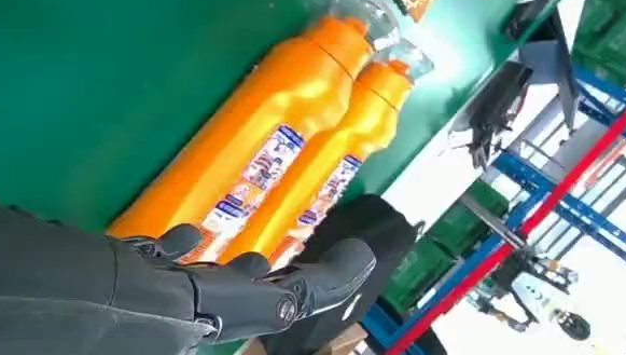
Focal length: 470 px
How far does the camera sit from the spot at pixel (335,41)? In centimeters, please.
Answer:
34 cm
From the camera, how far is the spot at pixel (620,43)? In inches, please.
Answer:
96 in
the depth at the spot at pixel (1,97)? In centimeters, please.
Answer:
23 cm
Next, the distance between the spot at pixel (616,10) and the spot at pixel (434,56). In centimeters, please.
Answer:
245 cm
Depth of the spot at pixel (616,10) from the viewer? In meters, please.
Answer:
2.48 m
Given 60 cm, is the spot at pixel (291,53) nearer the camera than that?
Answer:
yep
